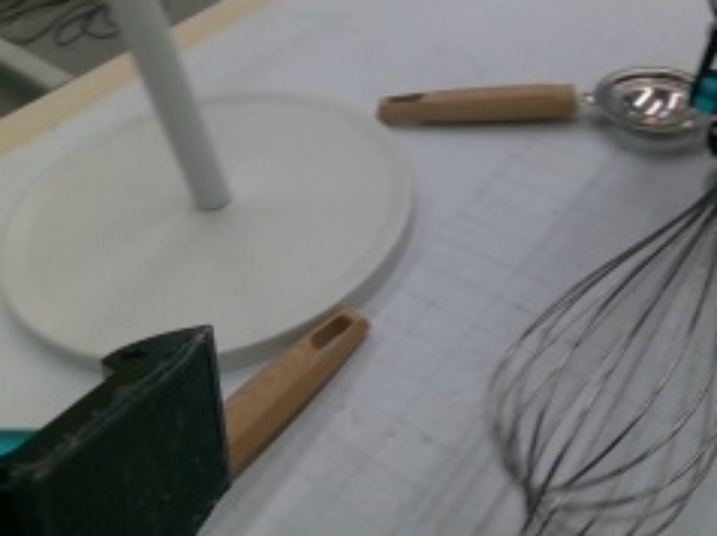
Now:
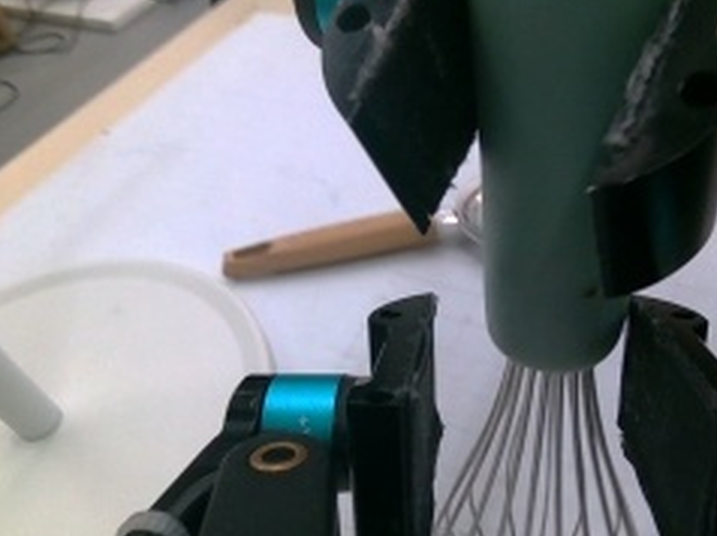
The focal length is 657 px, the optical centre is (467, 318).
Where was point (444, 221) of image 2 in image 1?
[585, 101]
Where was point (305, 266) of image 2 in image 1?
[450, 121]
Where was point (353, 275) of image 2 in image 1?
[492, 135]
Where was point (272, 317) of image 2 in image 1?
[416, 156]
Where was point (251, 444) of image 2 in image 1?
on the gripper
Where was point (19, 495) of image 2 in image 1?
[194, 247]
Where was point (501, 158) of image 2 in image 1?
moved
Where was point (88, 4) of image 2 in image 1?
out of view
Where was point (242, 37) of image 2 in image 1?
out of view
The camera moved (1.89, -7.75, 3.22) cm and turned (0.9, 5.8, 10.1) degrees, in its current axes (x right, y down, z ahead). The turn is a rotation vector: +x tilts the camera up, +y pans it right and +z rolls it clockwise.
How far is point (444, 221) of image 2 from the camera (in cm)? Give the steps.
In image 1: (585, 101)
Lens distortion: small
With the camera's turn undone = (585, 101) rotated by (-0.9, -5.8, -10.1) degrees = (479, 103)
Parallax in y = 103 − 221 = -118 px
Pixels from centre = 103 − 318 = -215 px
Depth = (focal length × move down − pixels from centre × move ahead) ÷ parallax = (657 × (-7.75) − (-215) × 3.22) ÷ (-118) = (-5091.75 − (-692.3)) ÷ (-118) = -4399.45 ÷ (-118) = 37.3 cm
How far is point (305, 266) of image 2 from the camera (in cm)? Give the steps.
In image 1: (450, 121)
Lens distortion: small
With the camera's turn undone = (450, 121) rotated by (-0.9, -5.8, -10.1) degrees = (350, 142)
Parallax in y = 142 − 266 = -124 px
Pixels from centre = 142 − 318 = -176 px
Depth = (focal length × move down − pixels from centre × move ahead) ÷ parallax = (657 × (-7.75) − (-176) × 3.22) ÷ (-124) = (-5091.75 − (-566.72)) ÷ (-124) = -4525.03 ÷ (-124) = 36.5 cm
